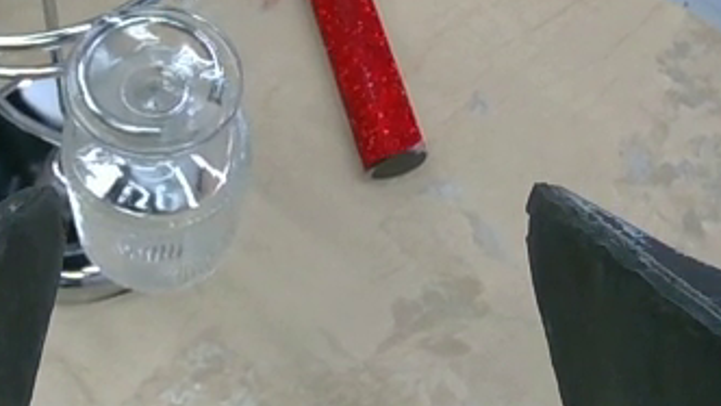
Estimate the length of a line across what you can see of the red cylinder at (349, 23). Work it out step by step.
Real size ≈ 3.9 cm
Edges: (320, 33), (378, 14)
Size in the image = √((378 - 320)² + (33 - 14)²) = 61 px
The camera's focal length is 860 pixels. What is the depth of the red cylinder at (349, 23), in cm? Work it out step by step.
Distance from the camera = focal length × real size / size in the image = 860 × 3.9 / 61 = 55.0 cm
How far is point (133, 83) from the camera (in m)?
0.270
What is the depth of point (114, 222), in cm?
29.7
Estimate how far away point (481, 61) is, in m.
0.583
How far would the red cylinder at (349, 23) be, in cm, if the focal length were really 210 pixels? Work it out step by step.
Distance from the camera = focal length × real size / size in the image = 210 × 3.9 / 61 = 13.4 cm
